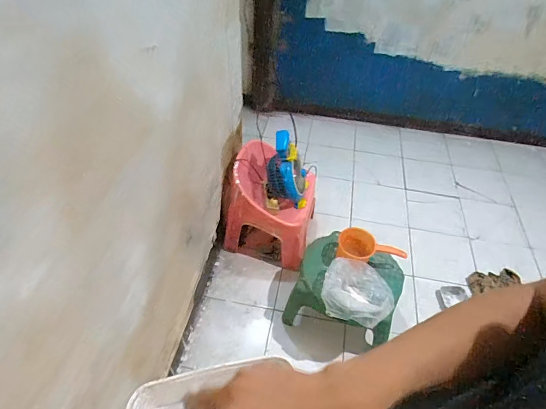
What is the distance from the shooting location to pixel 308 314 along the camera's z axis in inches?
57.84

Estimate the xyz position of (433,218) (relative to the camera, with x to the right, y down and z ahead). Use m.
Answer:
(0.795, 0.069, 1.854)

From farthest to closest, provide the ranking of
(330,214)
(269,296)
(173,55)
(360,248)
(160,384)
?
(330,214)
(269,296)
(360,248)
(173,55)
(160,384)

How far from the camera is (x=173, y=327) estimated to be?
1.17m

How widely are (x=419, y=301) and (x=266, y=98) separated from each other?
127.7 centimetres

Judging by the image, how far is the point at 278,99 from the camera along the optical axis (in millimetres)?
2029

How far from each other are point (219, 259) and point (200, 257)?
286mm

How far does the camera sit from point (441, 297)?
1.52 meters

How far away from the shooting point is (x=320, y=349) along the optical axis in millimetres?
1410

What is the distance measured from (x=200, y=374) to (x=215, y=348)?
1.06 meters

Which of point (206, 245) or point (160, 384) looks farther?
point (206, 245)

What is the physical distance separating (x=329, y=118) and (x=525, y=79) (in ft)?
3.55

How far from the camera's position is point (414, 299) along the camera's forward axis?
59.92 inches

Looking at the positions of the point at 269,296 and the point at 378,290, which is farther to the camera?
the point at 269,296

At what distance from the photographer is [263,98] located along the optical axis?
204.8cm

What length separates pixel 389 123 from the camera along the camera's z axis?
240.2 cm

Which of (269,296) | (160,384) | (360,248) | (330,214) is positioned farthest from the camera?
(330,214)

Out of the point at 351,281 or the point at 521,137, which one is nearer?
the point at 351,281

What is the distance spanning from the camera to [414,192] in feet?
6.34

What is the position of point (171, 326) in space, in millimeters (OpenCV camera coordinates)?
(-317, 377, 1160)

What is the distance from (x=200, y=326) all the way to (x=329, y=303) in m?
0.53

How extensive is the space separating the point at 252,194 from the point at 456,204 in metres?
1.09

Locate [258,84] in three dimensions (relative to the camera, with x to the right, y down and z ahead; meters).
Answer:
(-0.078, -0.629, 1.959)
